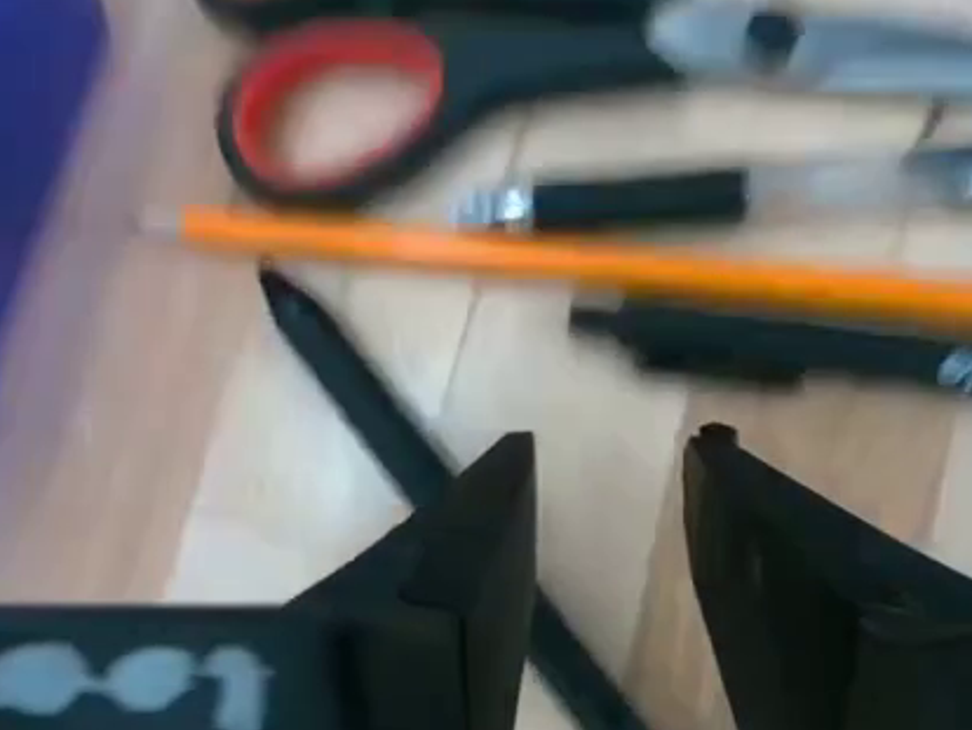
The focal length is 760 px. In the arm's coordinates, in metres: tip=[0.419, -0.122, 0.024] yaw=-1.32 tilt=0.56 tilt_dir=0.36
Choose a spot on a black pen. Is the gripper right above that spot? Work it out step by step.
Black pen: at (407, 456)
Spot straight below the gripper: (615, 471)
Gap right in the picture: about -0.038 m
Gap up in the picture: about 0.002 m
Picture right, in the arm's axes = (cos(yaw), sin(yaw)) = (cos(-1.32), sin(-1.32)) = (0.248, -0.969)
Picture up, in the arm's axes = (-sin(yaw), cos(yaw)) = (0.969, 0.248)
Move = gap right * picture right + gap up * picture up = -0.038 * (0.248, -0.969) + 0.002 * (0.969, 0.248) = (-0.007, 0.037) m
New position = tip + move = (0.419, -0.122) + (-0.007, 0.037) = (0.412, -0.085) m
Distance to move = sqrt((-0.007)^2 + 0.037^2) = 0.038 m
Lined up (within 0.02 m)? 0.038 >= 0.02, so no
